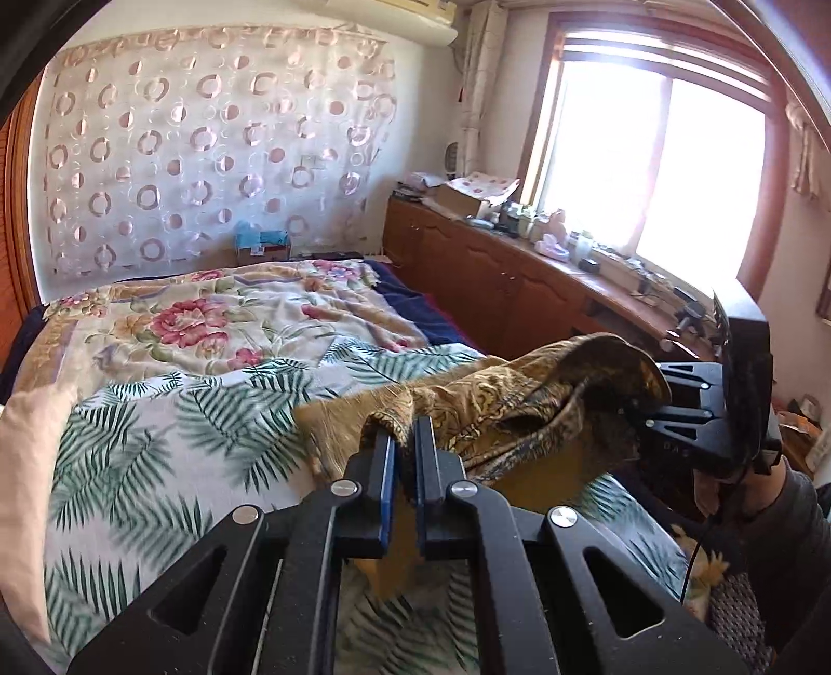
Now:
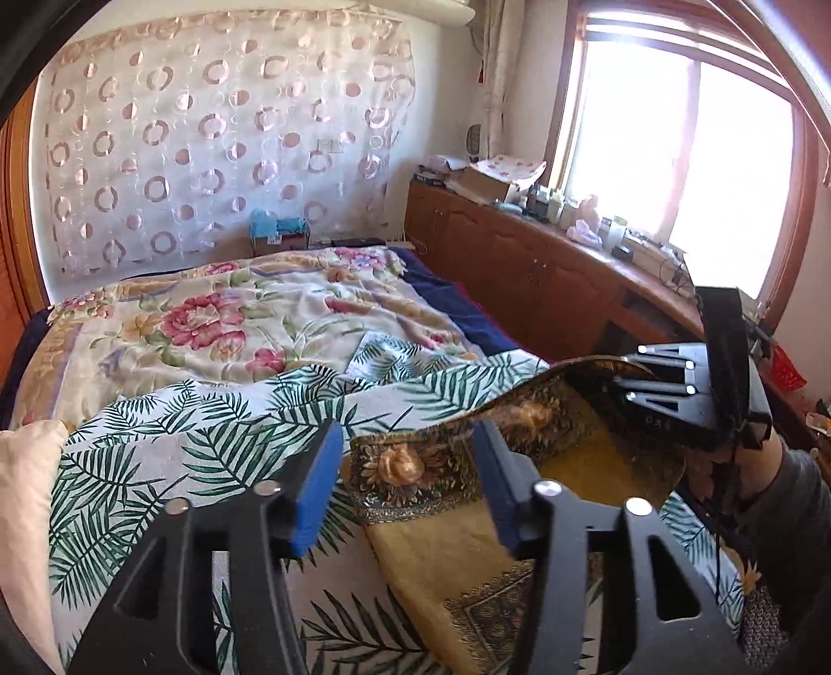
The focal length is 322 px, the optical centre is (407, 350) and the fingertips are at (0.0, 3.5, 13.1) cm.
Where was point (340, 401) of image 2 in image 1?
[300, 374]
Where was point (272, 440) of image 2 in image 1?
[245, 398]
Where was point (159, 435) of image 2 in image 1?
[156, 397]
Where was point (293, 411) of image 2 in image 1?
[263, 381]
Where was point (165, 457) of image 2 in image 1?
[161, 411]
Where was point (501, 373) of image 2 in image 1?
[439, 359]
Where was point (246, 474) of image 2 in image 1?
[223, 423]
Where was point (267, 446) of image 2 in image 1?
[241, 403]
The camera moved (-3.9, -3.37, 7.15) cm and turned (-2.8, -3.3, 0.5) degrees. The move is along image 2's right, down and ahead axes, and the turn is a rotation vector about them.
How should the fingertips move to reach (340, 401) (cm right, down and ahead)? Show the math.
Same point in image 1: (300, 374)
Lens distortion: small
Corrected for the turn = (300, 374) rotated by (2.8, 3.3, -0.5) degrees = (321, 359)
Parallax in y = 359 − 401 = -42 px
Pixels from centre = 359 − 350 = 9 px
Depth = (focal length × move down − pixels from centre × move ahead) / parallax = (322 × (-3.37) − 9 × 7.15) / (-42) = (-1085.14 − 64.35) / (-42) = -1149.49 / (-42) = 27.4 cm
Right of the camera ≈ -5.8 cm
Down from the camera ≈ 4.5 cm
From the fingertips = (right, down, depth) − fingertips = (-5.8, 4.5, 27.4) − (0.0, 3.5, 13.1) = (-5.8, 1.0, 14.3) cm
Between the fingers? no
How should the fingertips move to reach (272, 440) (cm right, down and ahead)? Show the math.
Same point in image 1: (245, 398)
Lens distortion: noticeable, but triangulation still works here
Corrected for the turn = (245, 398) rotated by (2.8, 3.3, -0.5) degrees = (269, 382)
Parallax in y = 382 − 440 = -58 px
Pixels from centre = 382 − 350 = 32 px
Depth = (focal length × move down − pixels from centre × move ahead) / parallax = (322 × (-3.37) − 32 × 7.15) / (-58) = (-1085.14 − 228.8) / (-58) = -1313.94 / (-58) = 22.7 cm
Right of the camera ≈ -10.5 cm
Down from the camera ≈ 7.0 cm
From the fingertips = (right, down, depth) − fingertips = (-10.5, 7.0, 22.7) − (0.0, 3.5, 13.1) = (-10.5, 3.5, 9.6) cm
Between the fingers? no
